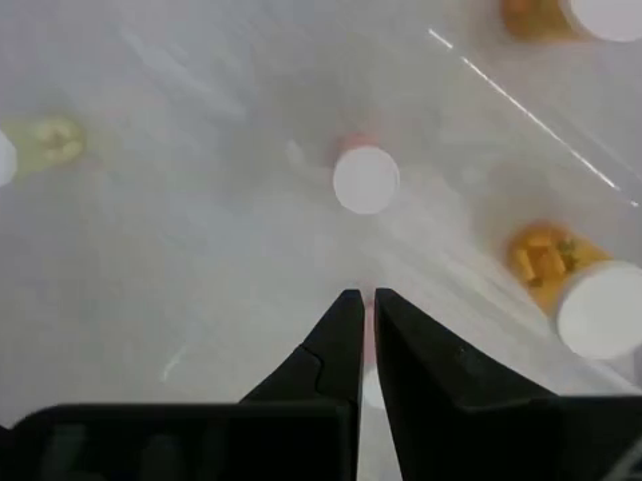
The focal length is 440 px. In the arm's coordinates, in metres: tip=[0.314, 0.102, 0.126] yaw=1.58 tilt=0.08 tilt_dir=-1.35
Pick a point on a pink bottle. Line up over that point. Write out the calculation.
Pink bottle: at (365, 177)
Going straight down, the gripper lands at: (369, 186)
Gap right in the picture ≈ -0.003 m
Gap up in the picture ≈ 0.019 m
Picture right, in the arm's axes = (cos(yaw), sin(yaw)) = (cos(1.58), sin(1.58)) = (-0.009, 1.000)
Picture up, in the arm's axes = (-sin(yaw), cos(yaw)) = (-1.000, -0.009)
Move = gap right · picture right + gap up · picture up = -0.003 · (-0.009, 1.000) + 0.019 · (-1.000, -0.009) = (-0.019, -0.003) m
Target = tip + move = (0.314, 0.102) + (-0.019, -0.003) = (0.295, 0.099) m
Distance to move = √((-0.019)² + (-0.003)²) = 0.019 m
Lined up already (within 0.02 m)? 0.019 < 0.02, so yes
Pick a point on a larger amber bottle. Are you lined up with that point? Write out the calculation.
Larger amber bottle: at (583, 290)
Going straight down, the gripper lands at: (369, 186)
Gap right in the picture ≈ 0.085 m
Gap up in the picture ≈ -0.025 m
Picture right, in the arm's axes = (cos(yaw), sin(yaw)) = (cos(1.58), sin(1.58)) = (-0.009, 1.000)
Picture up, in the arm's axes = (-sin(yaw), cos(yaw)) = (-1.000, -0.009)
Move = gap right · picture right + gap up · picture up = 0.085 · (-0.009, 1.000) + (-0.025) · (-1.000, -0.009) = (0.024, 0.085) m
Target = tip + move = (0.314, 0.102) + (0.024, 0.085) = (0.338, 0.187) m
Distance to move = √(0.024² + 0.085²) = 0.088 m
Lined up (within 0.02 m)? 0.088 ≥ 0.02, so no
